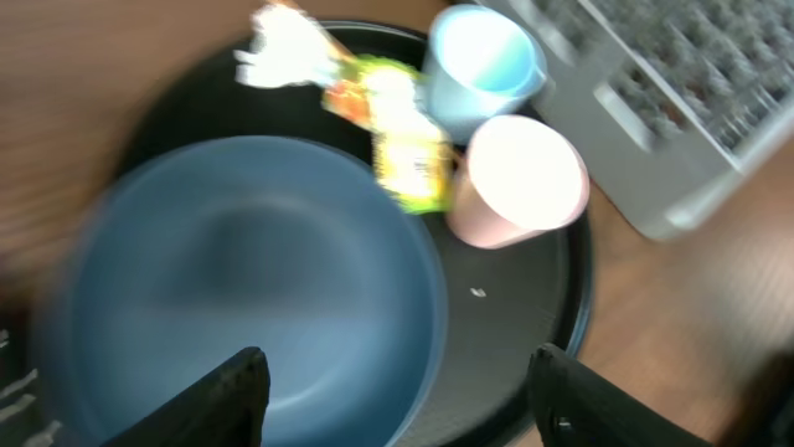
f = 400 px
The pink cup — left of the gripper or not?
Nope
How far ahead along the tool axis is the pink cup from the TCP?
The axial distance from the jaws to the pink cup is 169 mm.
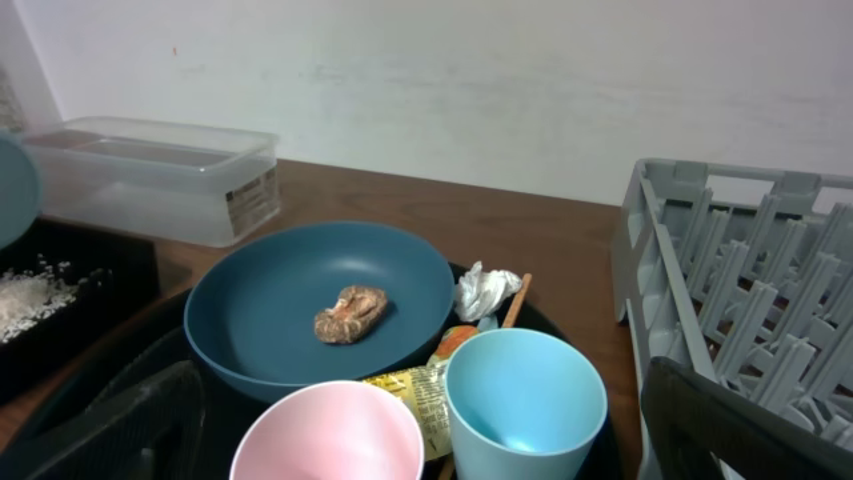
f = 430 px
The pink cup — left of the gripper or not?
Yep
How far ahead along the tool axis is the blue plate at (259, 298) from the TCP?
The axial distance from the jaws to the blue plate at (259, 298) is 250 mm.
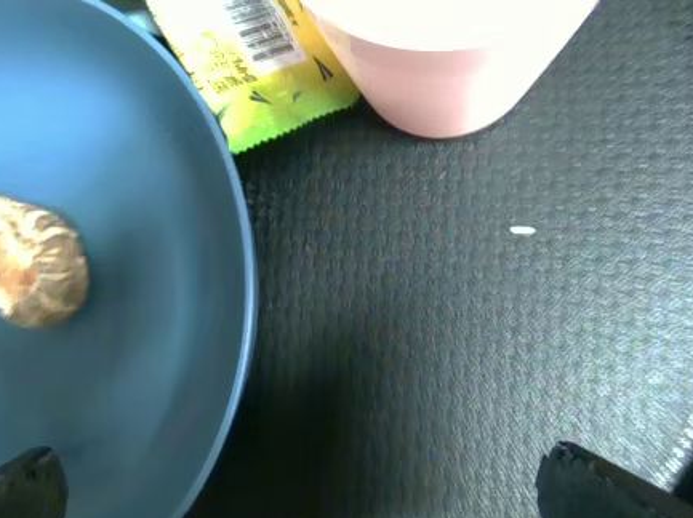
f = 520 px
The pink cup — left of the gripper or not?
Nope
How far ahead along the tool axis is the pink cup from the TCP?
The axial distance from the jaws to the pink cup is 50 mm.
